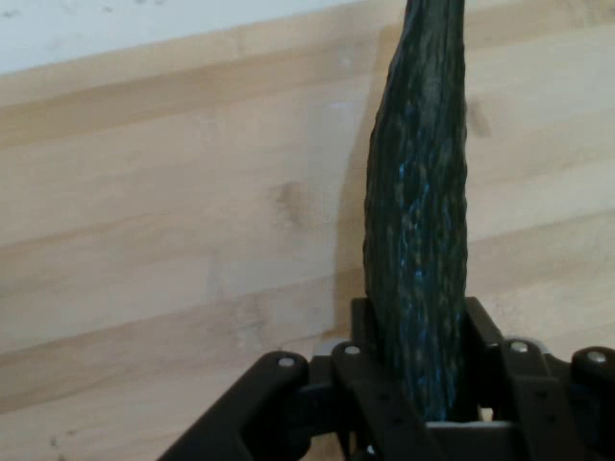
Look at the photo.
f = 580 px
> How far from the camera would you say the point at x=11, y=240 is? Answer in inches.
Estimated at 10.2 inches.
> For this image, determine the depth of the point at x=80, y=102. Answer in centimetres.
28.3 centimetres or so.
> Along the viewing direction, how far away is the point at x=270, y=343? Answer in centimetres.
The depth is 24.2 centimetres.
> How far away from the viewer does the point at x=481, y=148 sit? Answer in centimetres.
Close to 27.4 centimetres.
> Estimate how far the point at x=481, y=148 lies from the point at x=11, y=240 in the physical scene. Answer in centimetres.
Straight line: 21.7 centimetres.
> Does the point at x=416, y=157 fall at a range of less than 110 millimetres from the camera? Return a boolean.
false
